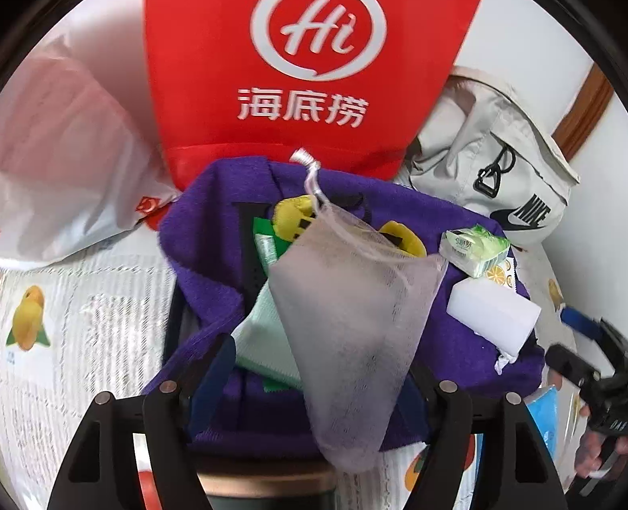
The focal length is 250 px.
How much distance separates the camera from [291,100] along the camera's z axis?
0.15m

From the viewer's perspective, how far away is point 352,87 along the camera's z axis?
15.0 cm

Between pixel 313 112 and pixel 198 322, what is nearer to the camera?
pixel 198 322

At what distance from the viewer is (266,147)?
18.8 centimetres

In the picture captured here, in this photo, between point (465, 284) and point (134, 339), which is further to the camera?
point (465, 284)

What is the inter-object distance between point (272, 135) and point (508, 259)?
0.926 ft

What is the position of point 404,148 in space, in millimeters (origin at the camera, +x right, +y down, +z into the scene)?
(87, -103, 211)

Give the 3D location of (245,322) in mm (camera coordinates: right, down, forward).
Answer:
(-39, 38, 133)

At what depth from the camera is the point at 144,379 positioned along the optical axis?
0.12 meters

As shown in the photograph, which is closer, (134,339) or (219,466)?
(219,466)

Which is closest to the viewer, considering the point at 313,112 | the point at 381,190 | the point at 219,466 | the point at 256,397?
the point at 219,466

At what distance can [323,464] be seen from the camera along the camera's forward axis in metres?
0.08

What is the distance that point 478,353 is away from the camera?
0.602 ft

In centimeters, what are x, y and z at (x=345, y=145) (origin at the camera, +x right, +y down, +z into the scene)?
(2.7, -9.5, 19.8)

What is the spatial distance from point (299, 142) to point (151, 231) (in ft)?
0.48

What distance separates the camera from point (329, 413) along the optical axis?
9.1 cm

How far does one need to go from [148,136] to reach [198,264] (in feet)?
0.45

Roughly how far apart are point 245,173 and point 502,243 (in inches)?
10.17

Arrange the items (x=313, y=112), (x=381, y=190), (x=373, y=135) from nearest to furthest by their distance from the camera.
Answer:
(x=313, y=112) < (x=373, y=135) < (x=381, y=190)

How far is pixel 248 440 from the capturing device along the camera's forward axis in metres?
0.09

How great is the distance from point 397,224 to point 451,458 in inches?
6.16

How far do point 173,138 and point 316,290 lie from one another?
167 mm

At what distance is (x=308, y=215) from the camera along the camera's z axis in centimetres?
13.9
